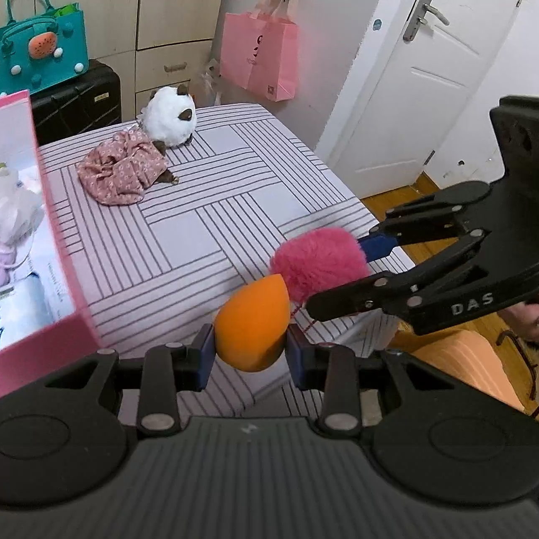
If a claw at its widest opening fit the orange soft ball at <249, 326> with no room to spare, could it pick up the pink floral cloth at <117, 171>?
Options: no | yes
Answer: no
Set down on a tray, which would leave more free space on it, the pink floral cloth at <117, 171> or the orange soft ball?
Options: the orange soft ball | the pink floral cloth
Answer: the orange soft ball
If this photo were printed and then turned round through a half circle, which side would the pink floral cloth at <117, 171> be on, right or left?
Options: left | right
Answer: right
